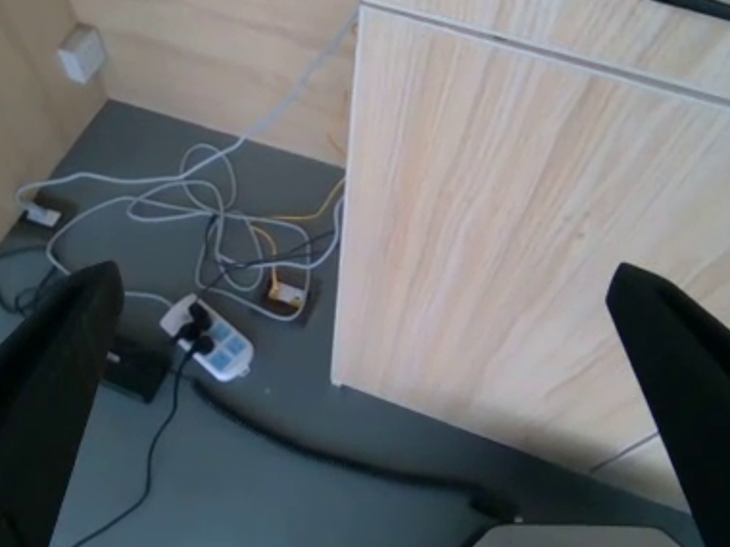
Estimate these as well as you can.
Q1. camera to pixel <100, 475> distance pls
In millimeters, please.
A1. I'd say 895mm.

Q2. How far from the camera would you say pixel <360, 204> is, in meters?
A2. Its depth is about 0.580m.

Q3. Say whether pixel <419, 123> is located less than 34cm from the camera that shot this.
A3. no

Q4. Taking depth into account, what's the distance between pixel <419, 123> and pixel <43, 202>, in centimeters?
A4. About 88.3cm apart.

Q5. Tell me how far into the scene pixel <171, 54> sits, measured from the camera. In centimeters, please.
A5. 109.5cm or so.

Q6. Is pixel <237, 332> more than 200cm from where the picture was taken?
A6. no

